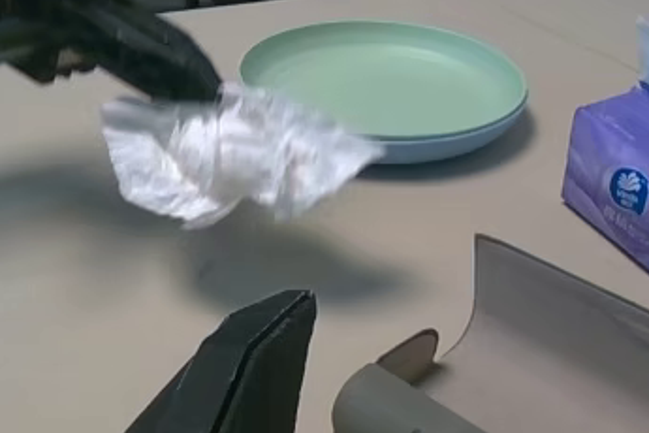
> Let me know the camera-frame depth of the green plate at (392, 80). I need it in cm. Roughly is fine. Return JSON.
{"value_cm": 53}
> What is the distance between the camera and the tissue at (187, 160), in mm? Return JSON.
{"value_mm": 290}
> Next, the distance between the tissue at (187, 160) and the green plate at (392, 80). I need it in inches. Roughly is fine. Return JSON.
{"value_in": 10}
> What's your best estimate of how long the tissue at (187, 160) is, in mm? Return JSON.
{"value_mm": 103}
